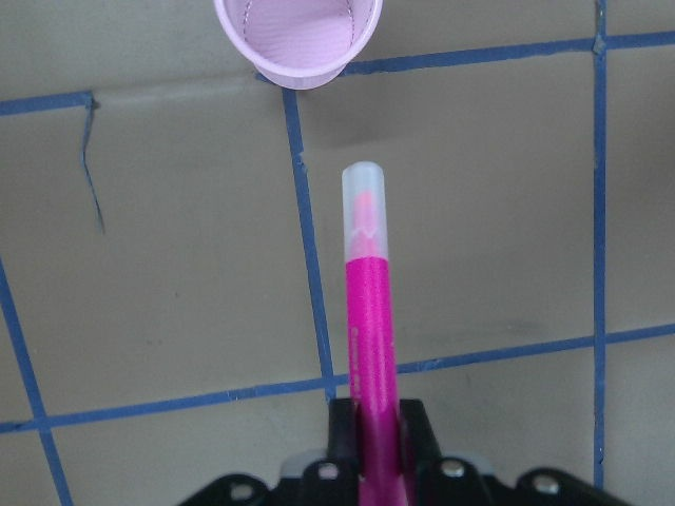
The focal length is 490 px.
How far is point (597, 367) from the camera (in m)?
0.434
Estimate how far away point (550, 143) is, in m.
0.386
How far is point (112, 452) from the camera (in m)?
0.417
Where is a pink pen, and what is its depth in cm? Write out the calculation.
Position in the image: (366, 253)
Opposite edges: (348, 335), (393, 332)
Span in pixels = √((393 − 348)² + (335 − 332)²) = 45 px
Real span ≈ 1.4 cm
Depth = focal length × real span ÷ span in pixels = 490 × 1.4 ÷ 45 = 15.2 cm
